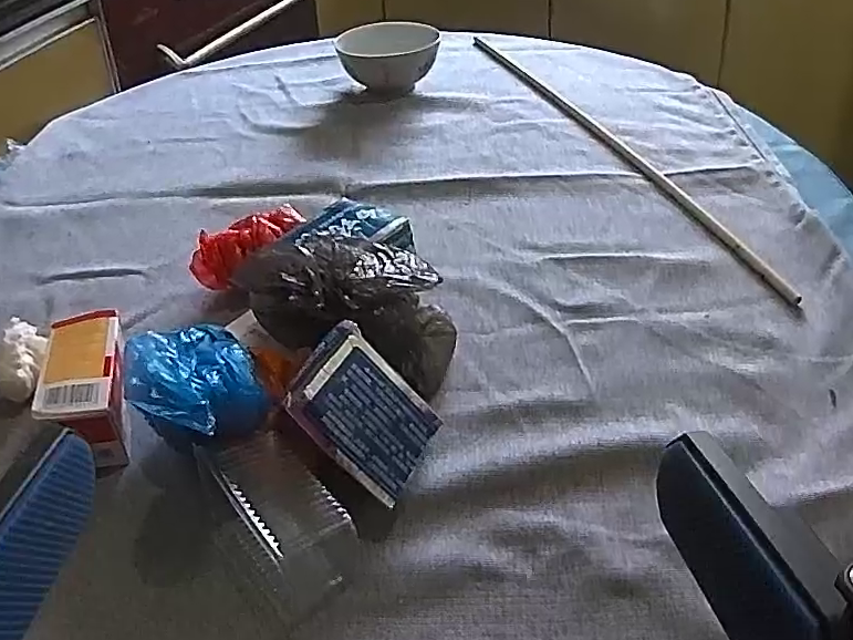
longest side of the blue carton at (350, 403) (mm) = 73
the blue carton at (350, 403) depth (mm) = 303
